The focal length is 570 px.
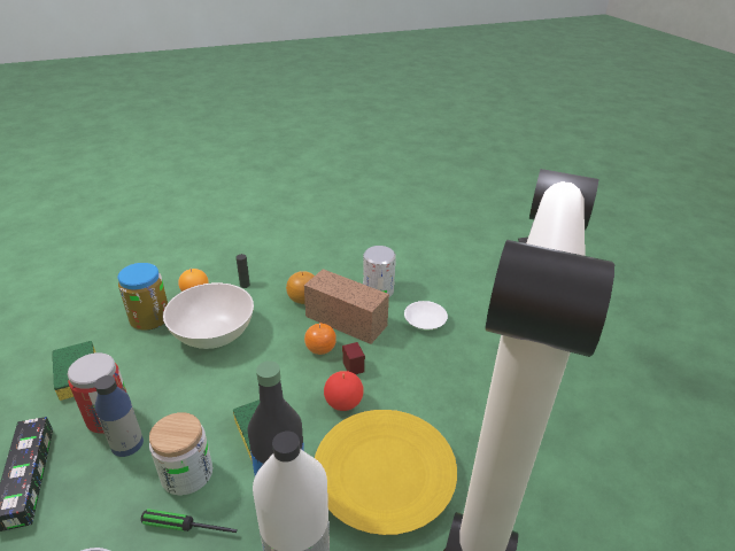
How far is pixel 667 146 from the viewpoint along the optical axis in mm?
2119

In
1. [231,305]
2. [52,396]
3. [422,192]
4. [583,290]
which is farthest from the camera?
[422,192]

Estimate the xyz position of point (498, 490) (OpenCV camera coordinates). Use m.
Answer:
(0.142, 0.233, 0.612)

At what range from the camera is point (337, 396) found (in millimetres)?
1034

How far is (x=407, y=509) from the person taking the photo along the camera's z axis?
0.91 meters

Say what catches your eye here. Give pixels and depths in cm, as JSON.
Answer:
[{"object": "screwdriver", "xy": [176, 521], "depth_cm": 87.1}, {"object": "plate", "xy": [387, 471], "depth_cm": 96.5}, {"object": "bottle", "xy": [292, 498], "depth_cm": 64.9}, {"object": "box", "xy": [347, 305], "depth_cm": 119.6}]

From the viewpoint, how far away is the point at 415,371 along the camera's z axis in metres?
1.16

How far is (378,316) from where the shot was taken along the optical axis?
1203 millimetres

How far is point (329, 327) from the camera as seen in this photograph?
3.865ft

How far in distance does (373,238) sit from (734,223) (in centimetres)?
108.5

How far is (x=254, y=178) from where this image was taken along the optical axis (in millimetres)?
1827

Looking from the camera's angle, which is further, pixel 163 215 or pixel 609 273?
pixel 163 215

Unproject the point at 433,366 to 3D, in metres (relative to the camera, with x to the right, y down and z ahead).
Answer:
(0.137, 0.188, 1.170)

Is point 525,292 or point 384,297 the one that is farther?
point 384,297

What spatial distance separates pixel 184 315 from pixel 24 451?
0.39m

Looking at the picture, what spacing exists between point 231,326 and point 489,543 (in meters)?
0.75

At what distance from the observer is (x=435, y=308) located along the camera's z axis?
129.7 cm

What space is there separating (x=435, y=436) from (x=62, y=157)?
159.4cm
